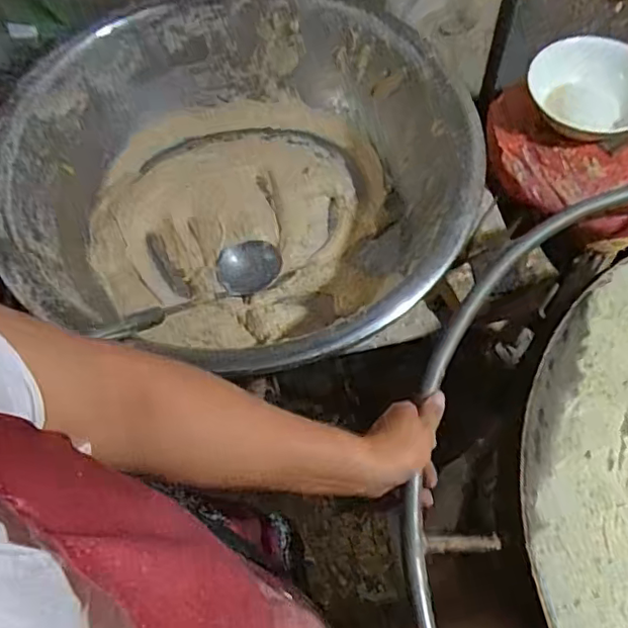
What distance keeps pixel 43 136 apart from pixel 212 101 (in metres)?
0.297

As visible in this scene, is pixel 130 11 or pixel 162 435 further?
pixel 130 11

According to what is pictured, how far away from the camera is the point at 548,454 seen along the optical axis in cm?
52.9

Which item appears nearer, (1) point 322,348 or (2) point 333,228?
(1) point 322,348

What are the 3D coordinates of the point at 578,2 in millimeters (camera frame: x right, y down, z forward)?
(465, -546, 1062)

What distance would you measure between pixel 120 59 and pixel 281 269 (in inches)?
14.78

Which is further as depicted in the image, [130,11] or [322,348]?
[130,11]

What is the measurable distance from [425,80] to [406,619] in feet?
3.419

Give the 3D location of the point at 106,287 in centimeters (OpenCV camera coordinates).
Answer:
(-28.6, -3.6, 84.9)

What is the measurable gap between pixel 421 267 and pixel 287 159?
40.7 centimetres

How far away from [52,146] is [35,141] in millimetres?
20

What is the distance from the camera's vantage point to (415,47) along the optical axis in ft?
2.779

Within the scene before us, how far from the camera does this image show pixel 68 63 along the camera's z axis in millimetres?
878

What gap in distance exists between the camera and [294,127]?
1.041 metres

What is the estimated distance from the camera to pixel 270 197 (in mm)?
934

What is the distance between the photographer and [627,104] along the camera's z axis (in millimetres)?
919

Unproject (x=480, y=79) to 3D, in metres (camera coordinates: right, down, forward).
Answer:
(0.332, -0.465, 1.205)

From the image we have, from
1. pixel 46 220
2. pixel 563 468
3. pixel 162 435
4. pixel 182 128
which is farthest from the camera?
pixel 182 128

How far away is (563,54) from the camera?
0.883 metres

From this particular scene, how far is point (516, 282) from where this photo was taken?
0.815m

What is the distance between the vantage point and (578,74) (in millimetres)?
903

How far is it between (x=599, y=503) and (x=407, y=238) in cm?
48.3

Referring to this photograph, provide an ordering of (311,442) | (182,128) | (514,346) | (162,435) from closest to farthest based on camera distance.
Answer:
(162,435), (311,442), (182,128), (514,346)
